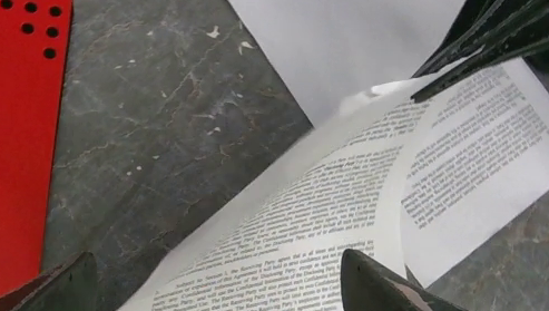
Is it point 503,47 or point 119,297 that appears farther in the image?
point 119,297

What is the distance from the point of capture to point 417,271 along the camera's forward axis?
0.341 meters

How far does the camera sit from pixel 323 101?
365mm

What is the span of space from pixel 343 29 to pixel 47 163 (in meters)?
0.245

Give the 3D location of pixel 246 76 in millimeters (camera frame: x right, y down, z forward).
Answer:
(-21, -56, 352)

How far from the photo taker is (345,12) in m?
0.400

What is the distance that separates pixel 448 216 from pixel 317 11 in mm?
185

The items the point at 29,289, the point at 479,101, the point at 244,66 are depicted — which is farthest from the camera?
the point at 479,101

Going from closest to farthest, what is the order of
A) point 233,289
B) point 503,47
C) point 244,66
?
point 503,47 < point 233,289 < point 244,66

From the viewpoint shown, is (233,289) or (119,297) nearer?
(119,297)

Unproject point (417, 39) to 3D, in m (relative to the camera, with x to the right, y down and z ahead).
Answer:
(0.114, -0.093, 0.414)

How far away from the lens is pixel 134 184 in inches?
11.80

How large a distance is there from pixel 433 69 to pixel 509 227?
19.8 centimetres

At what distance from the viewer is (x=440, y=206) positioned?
1.198ft

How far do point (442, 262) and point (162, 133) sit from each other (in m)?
0.217

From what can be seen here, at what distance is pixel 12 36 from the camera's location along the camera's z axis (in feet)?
0.948

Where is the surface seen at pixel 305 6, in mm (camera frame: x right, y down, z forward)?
(22, -115, 390)

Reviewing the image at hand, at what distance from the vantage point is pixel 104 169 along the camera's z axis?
29.7 centimetres

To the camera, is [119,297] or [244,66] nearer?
[119,297]

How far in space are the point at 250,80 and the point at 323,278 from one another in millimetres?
148

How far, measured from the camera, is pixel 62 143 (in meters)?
0.294

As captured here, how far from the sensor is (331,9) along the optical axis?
1.303 ft

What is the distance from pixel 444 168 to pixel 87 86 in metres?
0.266
